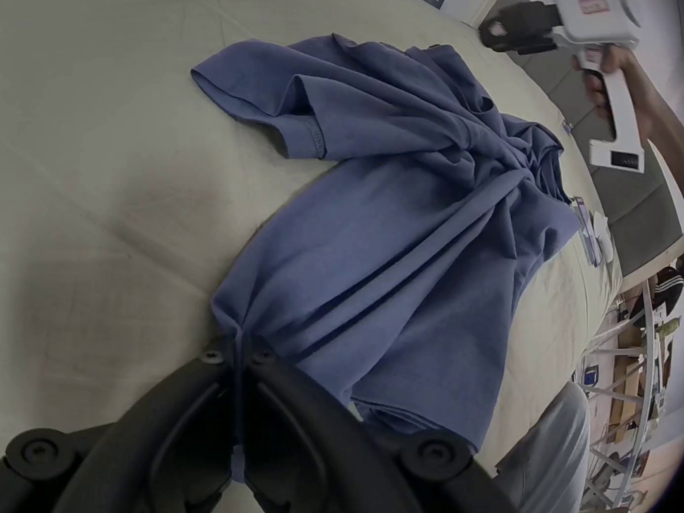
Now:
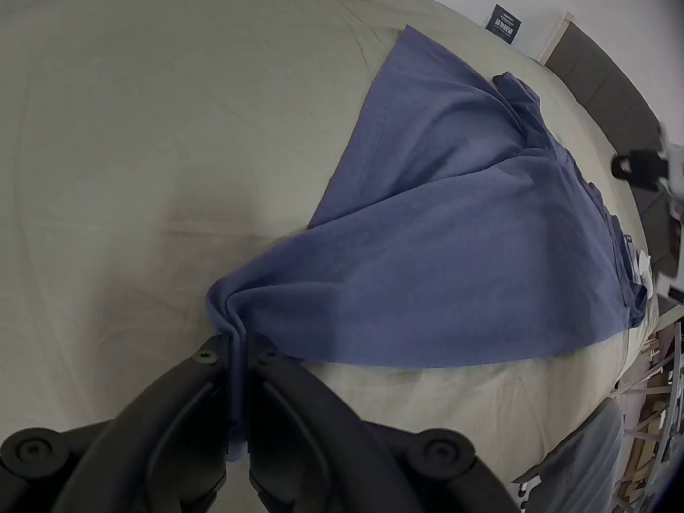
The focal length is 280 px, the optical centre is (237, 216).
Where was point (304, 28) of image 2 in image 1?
[125, 6]
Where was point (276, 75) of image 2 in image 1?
[55, 71]
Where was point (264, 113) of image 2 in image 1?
[20, 121]
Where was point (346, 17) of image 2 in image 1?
out of view
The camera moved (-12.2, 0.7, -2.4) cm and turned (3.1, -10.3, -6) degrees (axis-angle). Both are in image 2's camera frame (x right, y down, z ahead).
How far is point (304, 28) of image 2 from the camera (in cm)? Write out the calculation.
Match in image 1: (125, 6)
Lens distortion: too large to triangulate
Depth ≈ 26.1 cm
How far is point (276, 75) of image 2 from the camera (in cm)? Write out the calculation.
Match in image 1: (55, 71)
Lens distortion: too large to triangulate
Depth ≈ 20.9 cm
